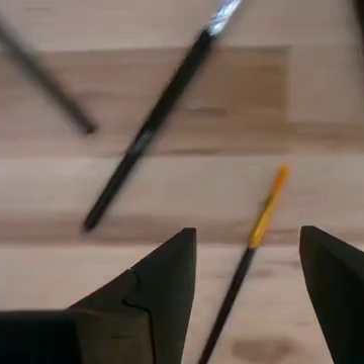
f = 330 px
sensor-to-orange-tipped paintbrush @ 266,206 distance (centimeters) ... 14.8
the orange-tipped paintbrush @ 266,206 L-R distance from jaws (centimeters; count right as positive) ... 0.9
